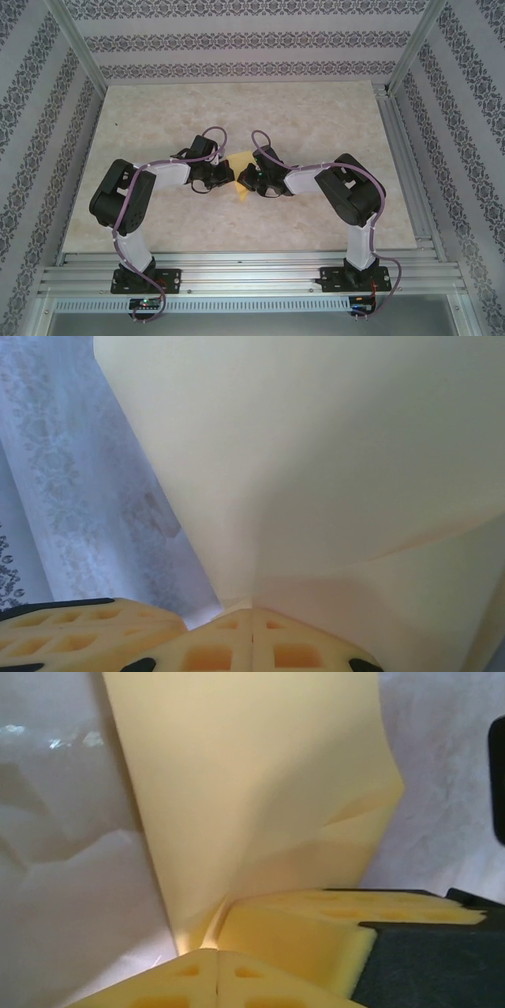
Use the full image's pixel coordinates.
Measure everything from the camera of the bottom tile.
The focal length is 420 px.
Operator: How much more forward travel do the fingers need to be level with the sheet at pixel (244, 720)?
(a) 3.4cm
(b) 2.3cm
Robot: a
